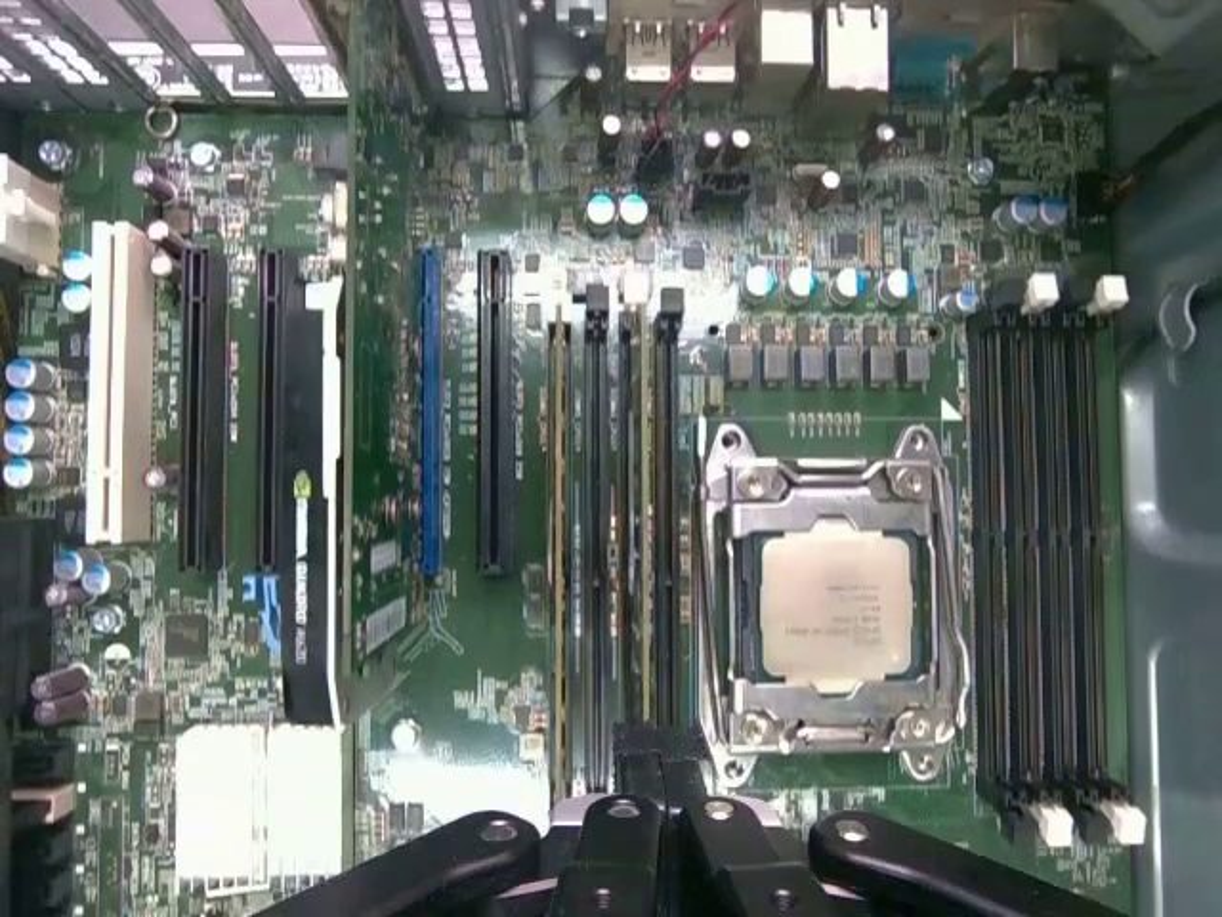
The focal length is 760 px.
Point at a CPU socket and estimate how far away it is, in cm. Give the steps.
Location: (831, 595)
Opposite edges: (833, 459), (833, 751)
Size in the image = 751 - 459 = 292 px
True size: about 8.3 cm
Depth = focal length * true size / size in the image = 760 * 8.3 / 292 = 21.6 cm
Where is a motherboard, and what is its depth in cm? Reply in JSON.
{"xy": [461, 726], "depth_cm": 21.4}
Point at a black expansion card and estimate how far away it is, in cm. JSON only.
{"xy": [308, 575], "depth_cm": 14.6}
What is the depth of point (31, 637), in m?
0.199
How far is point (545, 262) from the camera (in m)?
0.220
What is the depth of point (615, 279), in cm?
22.0
